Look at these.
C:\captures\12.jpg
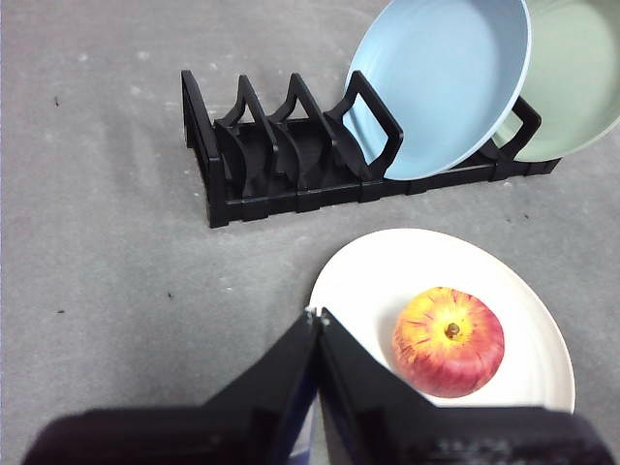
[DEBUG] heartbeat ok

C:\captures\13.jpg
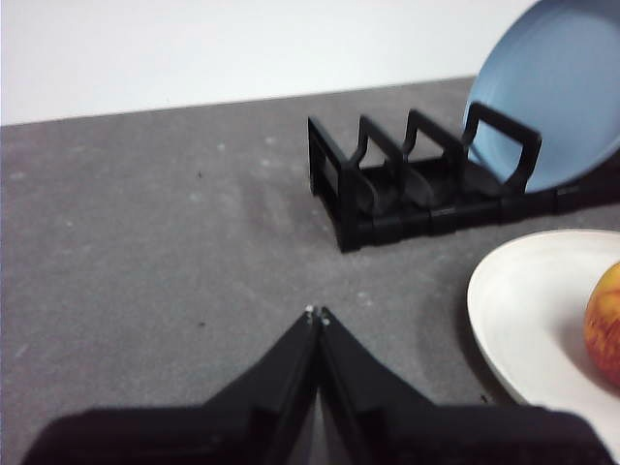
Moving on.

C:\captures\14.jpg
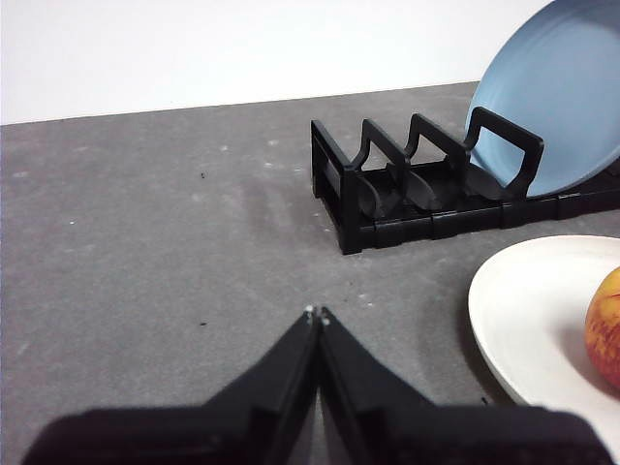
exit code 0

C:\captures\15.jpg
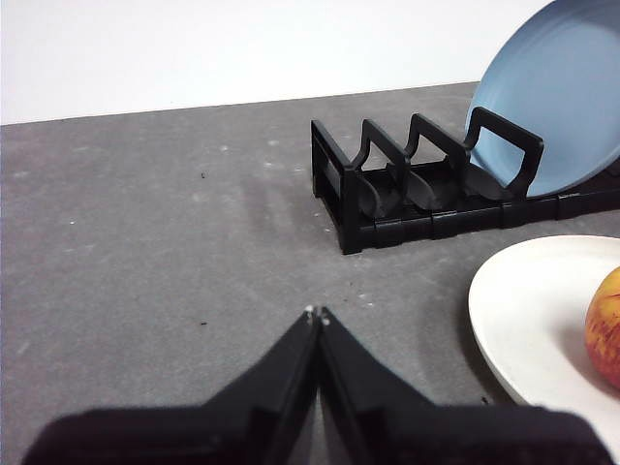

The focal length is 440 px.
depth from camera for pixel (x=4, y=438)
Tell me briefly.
231 millimeters or so.
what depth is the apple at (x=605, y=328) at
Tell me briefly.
The apple at (x=605, y=328) sits about 225 millimeters away.
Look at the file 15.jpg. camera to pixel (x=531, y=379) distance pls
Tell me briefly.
Estimated at 253 millimeters.
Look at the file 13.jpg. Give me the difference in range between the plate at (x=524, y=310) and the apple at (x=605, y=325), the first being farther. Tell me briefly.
Something like 72 millimeters.
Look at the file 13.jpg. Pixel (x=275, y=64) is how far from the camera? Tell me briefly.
Approximately 733 millimeters.
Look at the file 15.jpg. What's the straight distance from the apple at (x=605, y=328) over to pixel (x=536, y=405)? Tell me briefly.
Roughly 53 millimeters in a straight line.
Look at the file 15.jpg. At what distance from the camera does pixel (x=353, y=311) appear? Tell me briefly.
Close to 308 millimeters.
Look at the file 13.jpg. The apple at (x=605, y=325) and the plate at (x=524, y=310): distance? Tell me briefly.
About 72 millimeters apart.
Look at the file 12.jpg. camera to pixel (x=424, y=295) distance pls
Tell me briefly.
Around 297 millimeters.
